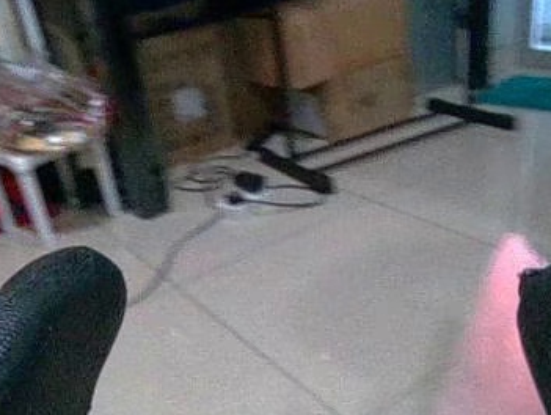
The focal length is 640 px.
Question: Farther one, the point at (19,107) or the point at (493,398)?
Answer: the point at (19,107)

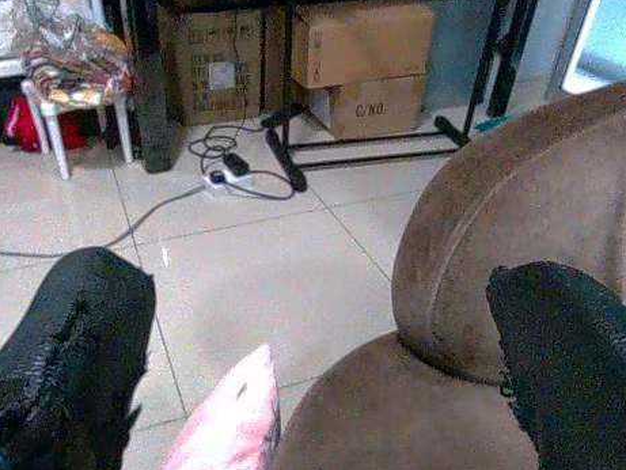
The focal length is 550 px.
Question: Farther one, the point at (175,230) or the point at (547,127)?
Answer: the point at (175,230)

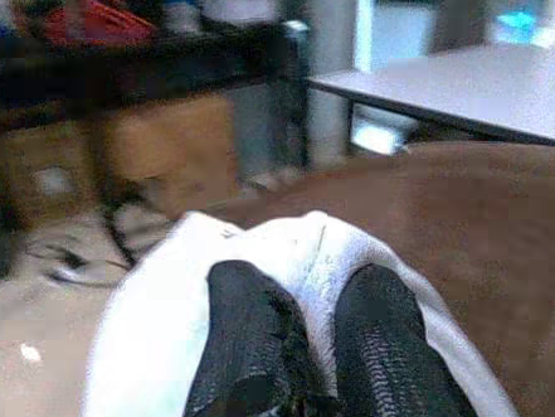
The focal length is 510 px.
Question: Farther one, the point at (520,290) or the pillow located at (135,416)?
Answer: the point at (520,290)

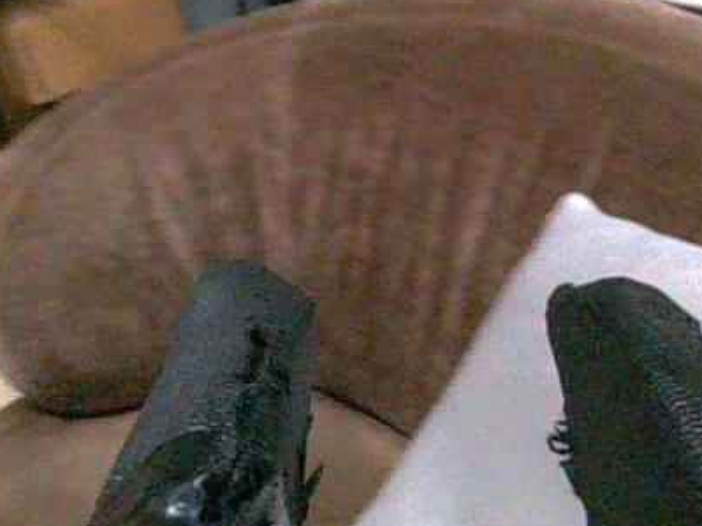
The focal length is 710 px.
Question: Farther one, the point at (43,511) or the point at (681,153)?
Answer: the point at (43,511)

